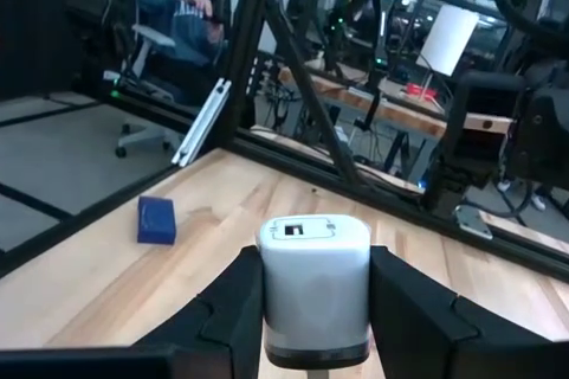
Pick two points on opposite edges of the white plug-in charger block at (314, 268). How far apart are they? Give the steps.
True size: about 4.2 cm
Edge pixels: (314, 214), (314, 368)
Size in pixels = 368 - 214 = 154 px
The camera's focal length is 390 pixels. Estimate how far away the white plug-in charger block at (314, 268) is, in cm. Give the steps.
Distance from the camera = focal length * true size / size in pixels = 390 * 4.2 / 154 = 10.6 cm
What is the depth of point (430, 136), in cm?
151.1
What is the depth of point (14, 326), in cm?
25.1
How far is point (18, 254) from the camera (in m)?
0.30
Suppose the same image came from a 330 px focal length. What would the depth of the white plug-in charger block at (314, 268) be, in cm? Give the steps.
Distance from the camera = focal length * true size / size in pixels = 330 * 4.2 / 154 = 9.0 cm
